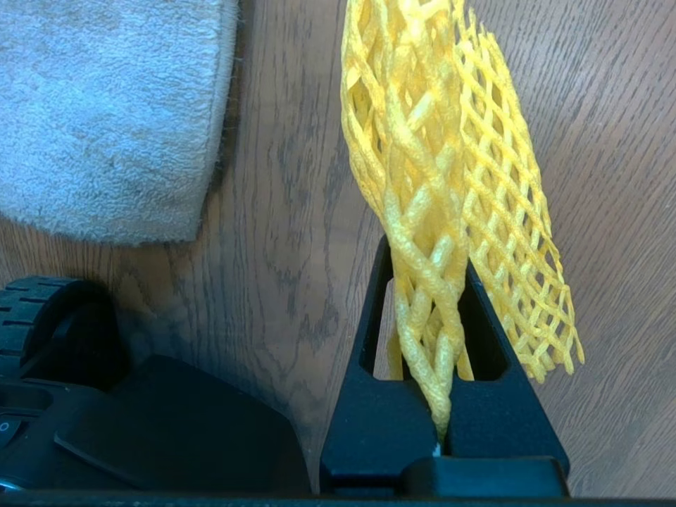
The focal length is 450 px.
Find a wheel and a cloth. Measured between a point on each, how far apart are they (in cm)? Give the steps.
Wheel: at (12, 328), depth ≈ 37.8 cm
Cloth: at (81, 85), depth ≈ 37.0 cm
Difference in the image plane ≈ 21.3 cm
Depth difference = 37.8 - 37.0 = 0.8 cm
Distance = √(difference in the image plane² + depth difference²) = √(21.3² + 0.8²) = 21.3 cm
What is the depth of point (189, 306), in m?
0.491
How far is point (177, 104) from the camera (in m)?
0.368
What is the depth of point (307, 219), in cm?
43.5
